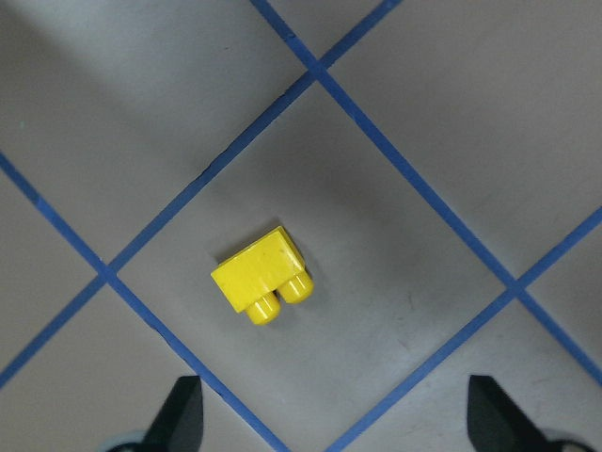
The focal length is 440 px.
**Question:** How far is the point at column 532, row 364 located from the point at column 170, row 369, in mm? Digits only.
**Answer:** 305

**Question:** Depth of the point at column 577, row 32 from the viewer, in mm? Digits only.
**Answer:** 336

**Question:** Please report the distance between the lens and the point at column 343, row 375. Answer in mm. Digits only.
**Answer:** 369

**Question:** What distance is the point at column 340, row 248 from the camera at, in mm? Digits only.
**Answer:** 358

